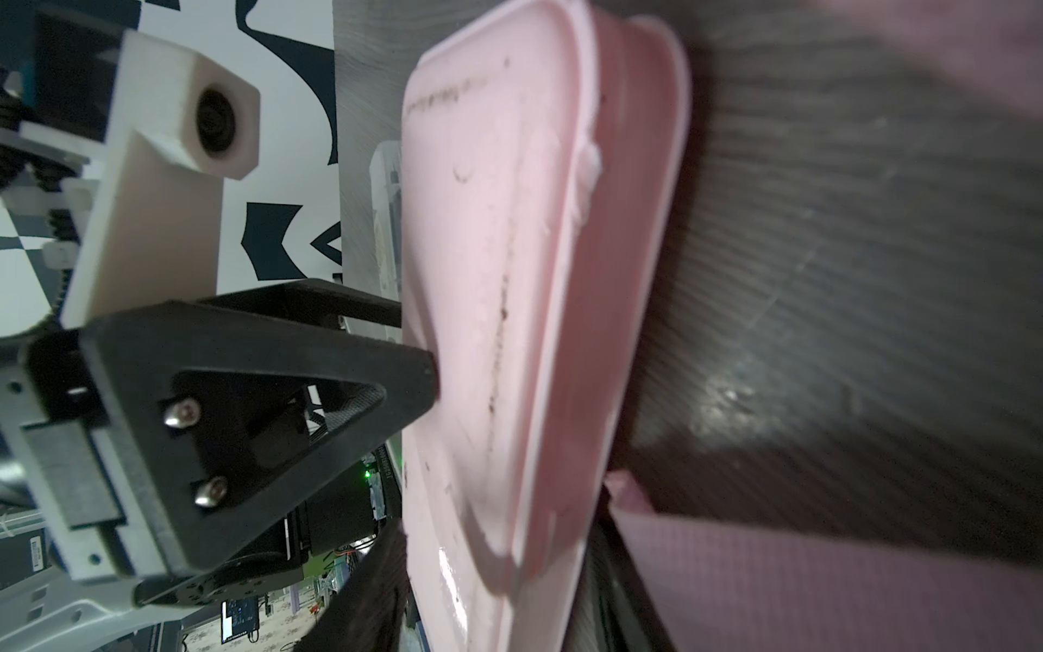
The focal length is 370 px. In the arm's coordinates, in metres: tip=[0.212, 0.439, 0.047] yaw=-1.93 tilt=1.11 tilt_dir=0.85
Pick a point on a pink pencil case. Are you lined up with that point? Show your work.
Pink pencil case: at (548, 102)
Spot straight below the gripper: (497, 535)
Error right in the picture ≈ 0.028 m
Error up in the picture ≈ 0.087 m
Picture right, in the arm's axes = (cos(yaw), sin(yaw)) = (cos(-1.93), sin(-1.93)) = (-0.352, -0.936)
Picture up, in the arm's axes = (-sin(yaw), cos(yaw)) = (0.936, -0.352)
Move = error right × picture right + error up × picture up = 0.028 × (-0.352, -0.936) + 0.087 × (0.936, -0.352) = (0.072, -0.057) m
Goal = tip + move = (0.212, 0.439) + (0.072, -0.057) = (0.284, 0.382) m
Distance to move = √(0.072² + (-0.057)²) = 0.092 m
Lined up (within 0.02 m)? 0.092 ≥ 0.02, so no
